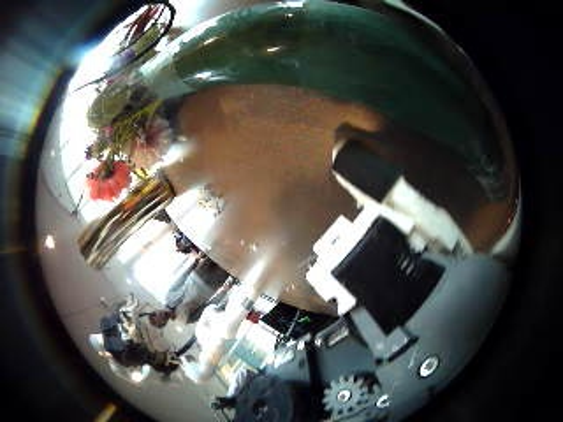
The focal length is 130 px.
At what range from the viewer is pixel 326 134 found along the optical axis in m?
0.065

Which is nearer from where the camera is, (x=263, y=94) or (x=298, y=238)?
(x=263, y=94)

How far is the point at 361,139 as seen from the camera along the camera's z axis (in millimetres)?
57

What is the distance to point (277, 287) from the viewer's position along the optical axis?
277mm

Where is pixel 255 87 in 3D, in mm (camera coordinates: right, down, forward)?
(-13, -75, 63)

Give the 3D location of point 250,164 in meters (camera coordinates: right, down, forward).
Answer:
(-0.022, -0.035, 0.105)

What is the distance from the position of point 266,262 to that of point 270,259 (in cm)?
2.2

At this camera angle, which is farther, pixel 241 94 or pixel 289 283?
pixel 289 283

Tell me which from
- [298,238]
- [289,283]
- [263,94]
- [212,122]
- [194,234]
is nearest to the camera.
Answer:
[263,94]

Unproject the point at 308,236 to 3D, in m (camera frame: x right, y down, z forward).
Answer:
(0.029, 0.027, 0.121)

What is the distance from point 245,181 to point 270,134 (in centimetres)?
5.3

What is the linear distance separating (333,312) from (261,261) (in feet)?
0.655

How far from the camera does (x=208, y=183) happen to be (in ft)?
0.517

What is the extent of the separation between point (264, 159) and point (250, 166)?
0.017 meters

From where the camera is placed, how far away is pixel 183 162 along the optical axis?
161 millimetres

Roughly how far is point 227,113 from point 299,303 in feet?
1.230

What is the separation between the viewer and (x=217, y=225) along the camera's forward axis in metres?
0.227

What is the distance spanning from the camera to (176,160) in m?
0.171

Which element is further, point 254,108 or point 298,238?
point 298,238

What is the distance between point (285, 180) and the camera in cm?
9.7

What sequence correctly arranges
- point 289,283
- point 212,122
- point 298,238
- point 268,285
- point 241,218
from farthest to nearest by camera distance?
point 268,285 → point 289,283 → point 241,218 → point 298,238 → point 212,122

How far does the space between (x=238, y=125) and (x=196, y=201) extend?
0.596 ft

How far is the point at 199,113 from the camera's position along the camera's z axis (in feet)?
0.316
